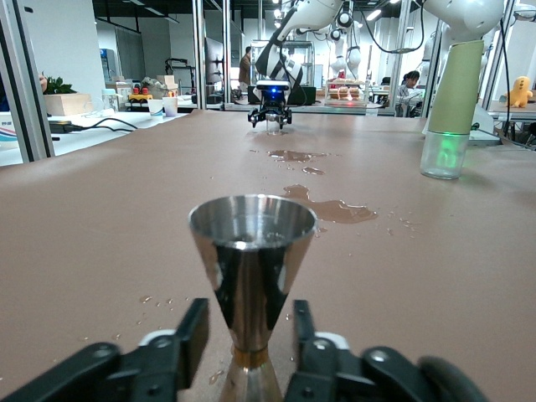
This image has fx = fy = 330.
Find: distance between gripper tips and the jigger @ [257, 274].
roughly 0.068 m
